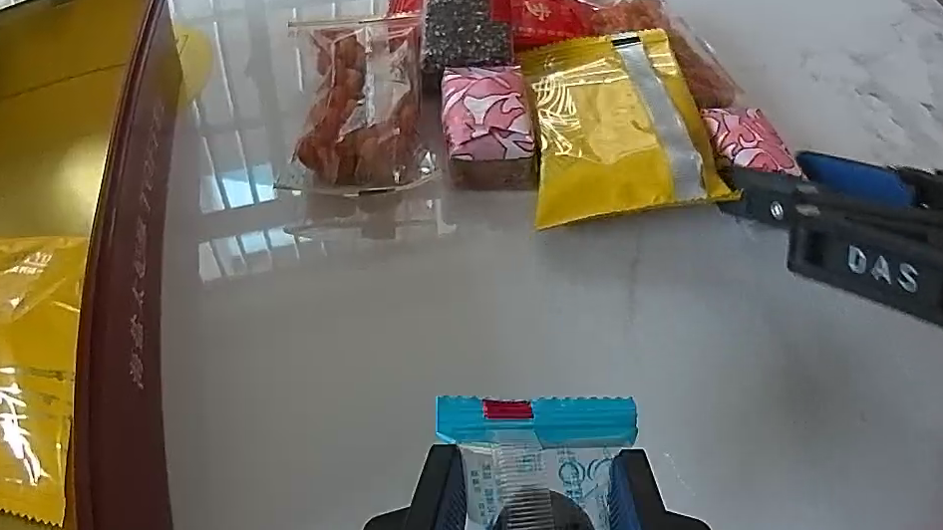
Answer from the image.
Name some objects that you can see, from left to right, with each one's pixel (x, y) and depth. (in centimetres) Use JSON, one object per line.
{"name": "pink wrapped candy", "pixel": [487, 119], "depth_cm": 20.4}
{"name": "yellow snack packet", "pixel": [621, 129], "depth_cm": 21.5}

